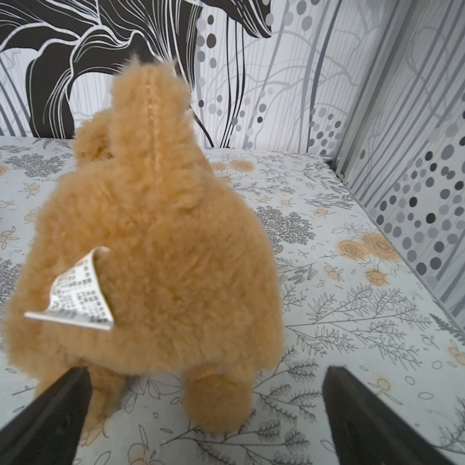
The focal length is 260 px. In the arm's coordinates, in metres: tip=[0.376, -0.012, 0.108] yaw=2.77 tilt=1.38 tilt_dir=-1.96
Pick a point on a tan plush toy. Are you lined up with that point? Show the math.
Tan plush toy: at (160, 262)
Where the gripper would land, going straight down: (195, 461)
Gap right in the image ≈ -0.020 m
Gap up in the image ≈ 0.021 m
Image right, in the arm's axes = (cos(yaw), sin(yaw)) = (cos(2.77), sin(2.77)) = (-0.932, 0.363)
Image up, in the arm's axes = (-sin(yaw), cos(yaw)) = (-0.363, -0.932)
Move = gap right × image right + gap up × image up = -0.020 × (-0.932, 0.363) + 0.021 × (-0.363, -0.932) = (0.011, -0.027) m
New position = tip + move = (0.376, -0.012) + (0.011, -0.027) = (0.387, -0.039) m
Length of the move = √(0.011² + (-0.027)²) = 0.029 m
Lined up (within 0.02 m)? 0.029 ≥ 0.02, so no
